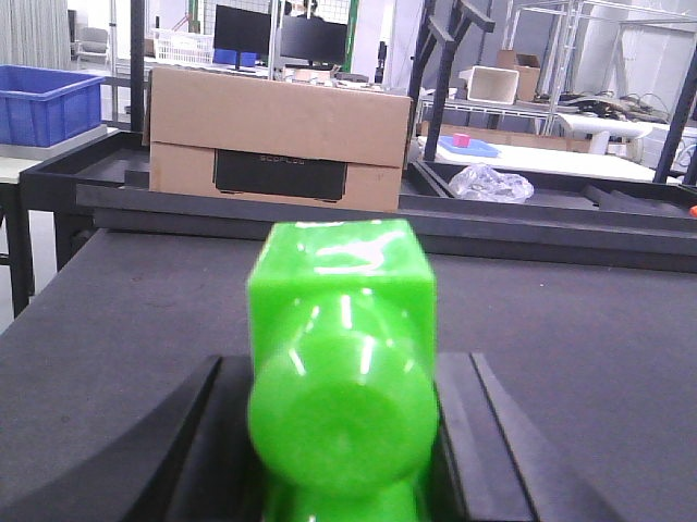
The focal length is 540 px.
If you covered the right half of this photo with your hand, would most of the small blue tray at pixel x=477, y=147 still be visible? no
If you faced the camera, which of your ears, left or right, would be farther from the cardboard box at pixel x=231, y=136? left
